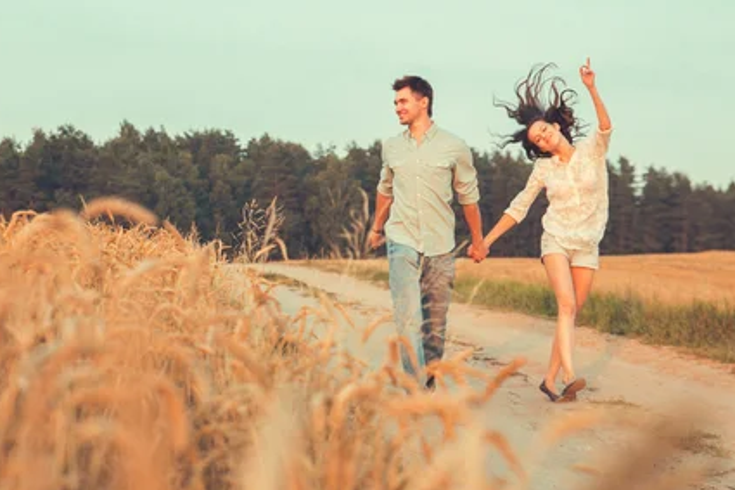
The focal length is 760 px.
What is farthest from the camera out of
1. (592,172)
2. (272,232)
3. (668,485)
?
(592,172)

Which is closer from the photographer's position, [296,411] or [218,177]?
[296,411]

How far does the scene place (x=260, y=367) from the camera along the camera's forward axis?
1927 millimetres

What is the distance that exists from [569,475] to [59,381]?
151 inches

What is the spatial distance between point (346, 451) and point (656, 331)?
37.3 ft

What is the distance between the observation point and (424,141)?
6.91 m

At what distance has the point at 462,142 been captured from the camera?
700 centimetres

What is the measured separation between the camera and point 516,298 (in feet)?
56.4

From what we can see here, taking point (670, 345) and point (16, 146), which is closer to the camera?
point (670, 345)

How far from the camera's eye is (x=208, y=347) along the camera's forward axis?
7.51 feet

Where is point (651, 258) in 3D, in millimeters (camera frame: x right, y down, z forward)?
(19679, 914, 53940)

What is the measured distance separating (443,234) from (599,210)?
1.64 m

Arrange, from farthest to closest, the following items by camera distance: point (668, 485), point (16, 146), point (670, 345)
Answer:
point (16, 146)
point (670, 345)
point (668, 485)

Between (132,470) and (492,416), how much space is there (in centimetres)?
536

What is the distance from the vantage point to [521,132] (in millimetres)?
7767

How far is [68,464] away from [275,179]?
7721cm

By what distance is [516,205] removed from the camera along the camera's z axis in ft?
25.2

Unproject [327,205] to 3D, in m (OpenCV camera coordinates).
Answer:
(-3.99, -3.99, 75.35)

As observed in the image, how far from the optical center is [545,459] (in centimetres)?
509

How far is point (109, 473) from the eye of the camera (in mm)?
2098

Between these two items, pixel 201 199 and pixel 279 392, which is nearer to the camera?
pixel 279 392

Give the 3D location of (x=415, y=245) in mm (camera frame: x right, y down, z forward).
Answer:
(429, -3, 6807)

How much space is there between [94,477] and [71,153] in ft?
255
